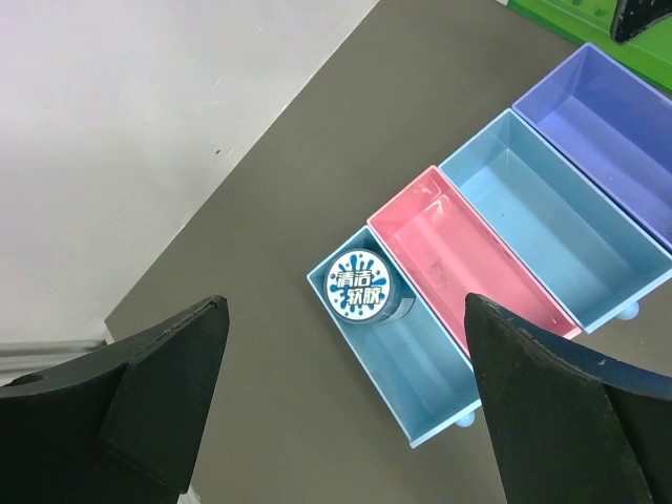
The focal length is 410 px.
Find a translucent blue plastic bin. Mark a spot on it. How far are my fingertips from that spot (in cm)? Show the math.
Where the fingertips would meet: at (343, 305), depth ≈ 14.9 cm
Translucent blue plastic bin: at (412, 359), depth ≈ 39.2 cm
Forward = object depth - fingertip depth = 39.2 - 14.9 = 24.3 cm
Right of the fingertips ≈ 6.7 cm
Down from the fingertips ≈ 8.3 cm
Distance = sqrt(forward^2 + right^2 + down^2) = sqrt(24.3^2 + 6.7^2 + 8.3^2) = 26.5 cm
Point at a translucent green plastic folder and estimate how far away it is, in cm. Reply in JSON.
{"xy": [582, 21], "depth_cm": 37.2}
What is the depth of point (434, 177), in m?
0.355
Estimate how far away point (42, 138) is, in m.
0.347
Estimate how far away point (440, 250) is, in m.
0.396
